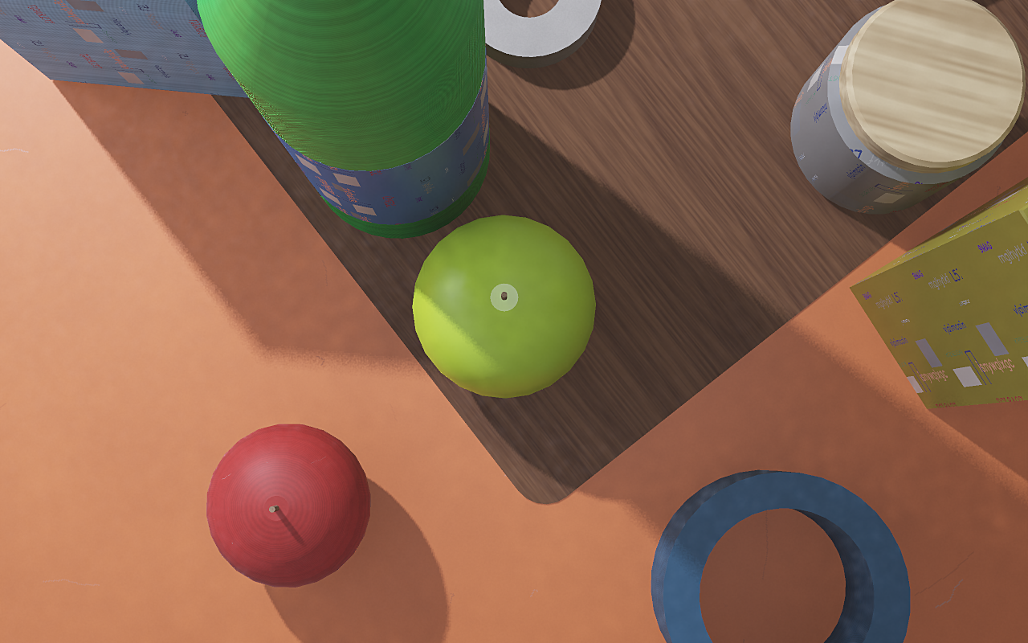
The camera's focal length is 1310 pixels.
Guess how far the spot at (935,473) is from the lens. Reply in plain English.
62.1 centimetres or so.
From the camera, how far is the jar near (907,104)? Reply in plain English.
It's 53.7 centimetres away.
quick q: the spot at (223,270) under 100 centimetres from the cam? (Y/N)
Y
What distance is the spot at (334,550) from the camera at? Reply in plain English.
Close to 56.2 centimetres.
